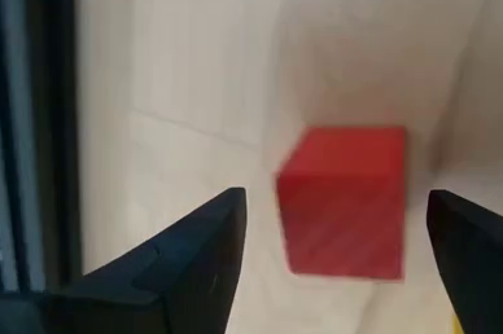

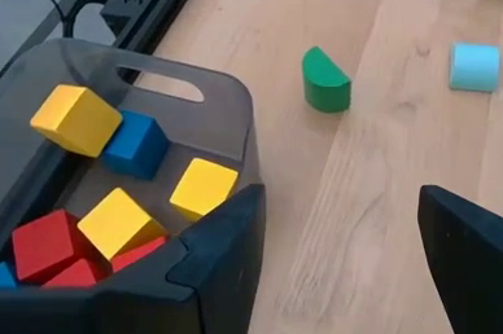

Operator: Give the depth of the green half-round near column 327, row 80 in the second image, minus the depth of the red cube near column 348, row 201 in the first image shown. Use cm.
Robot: 17.6 cm.
